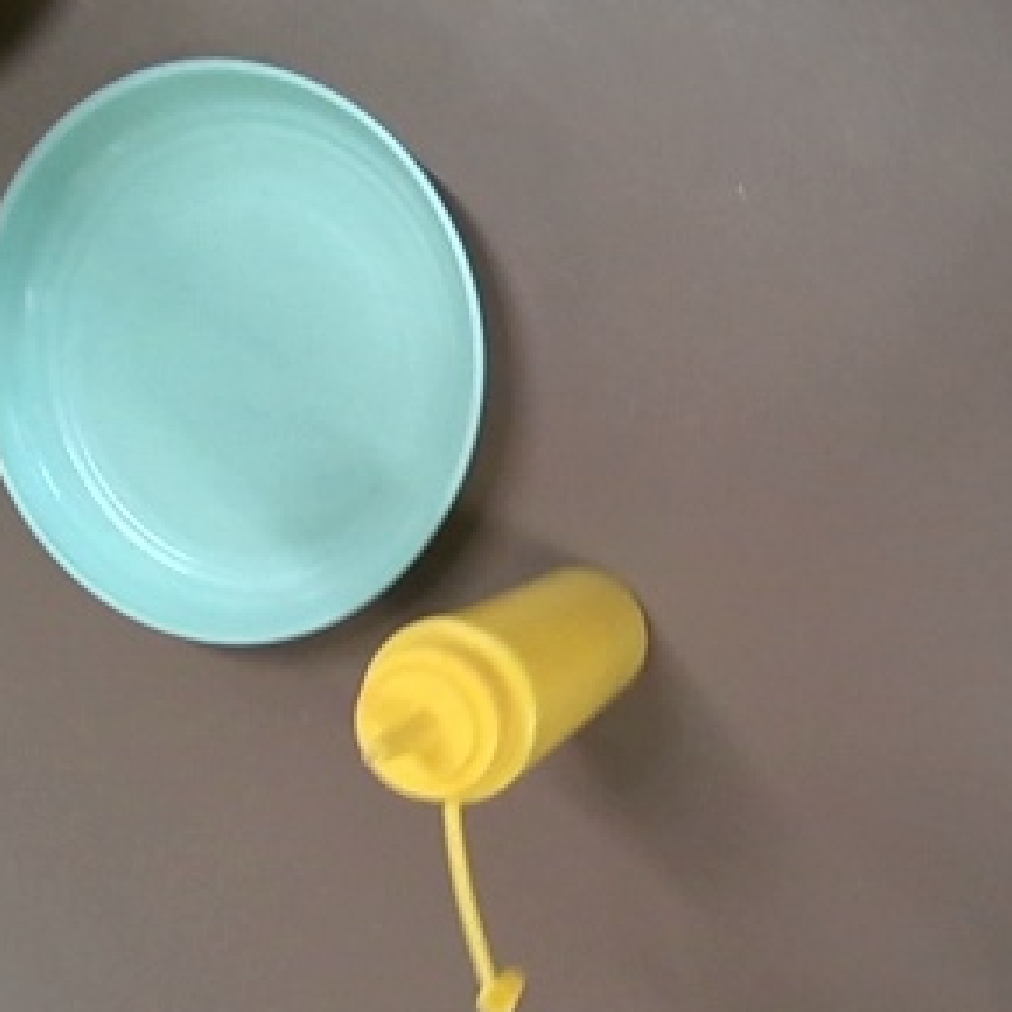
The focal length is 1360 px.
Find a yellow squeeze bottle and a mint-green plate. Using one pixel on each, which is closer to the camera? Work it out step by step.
Yellow squeeze bottle: pixel (484, 688), depth ≈ 33.0 cm
Mint-green plate: pixel (225, 302), depth ≈ 48.7 cm
Compare the depths: 33.0 < 48.7
Closer: yellow squeeze bottle
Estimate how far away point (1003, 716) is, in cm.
43.9
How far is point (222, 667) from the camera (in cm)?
52.0
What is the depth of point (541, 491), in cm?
47.1
